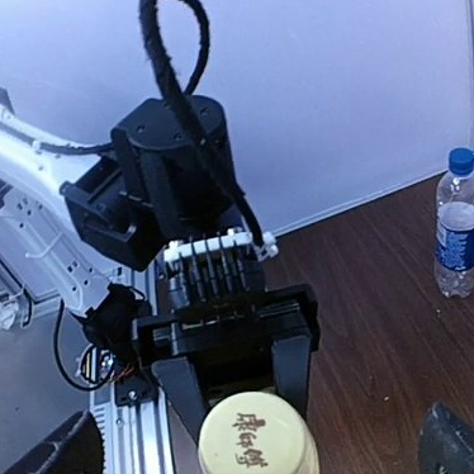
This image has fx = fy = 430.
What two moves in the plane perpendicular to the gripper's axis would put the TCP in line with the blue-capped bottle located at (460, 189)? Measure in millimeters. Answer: It's 235 mm to the right and 76 mm down in the gripper's frame.
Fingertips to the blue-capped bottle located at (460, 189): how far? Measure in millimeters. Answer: 443 mm, roughly.
